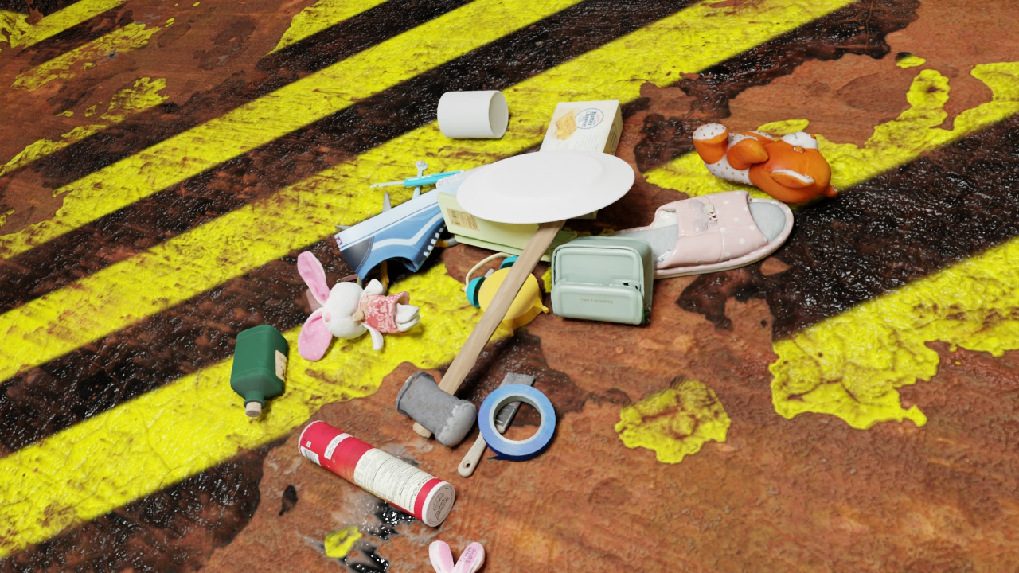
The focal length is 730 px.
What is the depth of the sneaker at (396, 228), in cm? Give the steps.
Edges: (347, 264), (444, 220)
True size across the line of sight: about 16.0 cm
Size in pixels = sqrt((444 - 347)^2 + (264 - 220)^2) = 107 px
Depth = focal length * true size / size in pixels = 730 * 16.0 / 107 = 109.2 cm
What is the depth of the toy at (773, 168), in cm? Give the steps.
Edges: (697, 152), (830, 166)
True size across the line of sight: about 17.7 cm
Size in pixels = sqrt((830 - 697)^2 + (166 - 152)^2) = 134 px
Depth = focal length * true size / size in pixels = 730 * 17.7 / 134 = 96.4 cm
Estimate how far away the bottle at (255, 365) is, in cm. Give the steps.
Edges: (264, 324), (255, 417)
True size across the line of sight: about 13.2 cm
Size in pixels = sqrt((264 - 255)^2 + (417 - 324)^2) = 93 px
Depth = focal length * true size / size in pixels = 730 * 13.2 / 93 = 103.6 cm
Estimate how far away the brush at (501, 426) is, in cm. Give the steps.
Edges: (522, 373), (465, 477)
True size across the line of sight: about 14.6 cm
Size in pixels = sqrt((522 - 465)^2 + (477 - 373)^2) = 119 px
Depth = focal length * true size / size in pixels = 730 * 14.6 / 119 = 89.6 cm
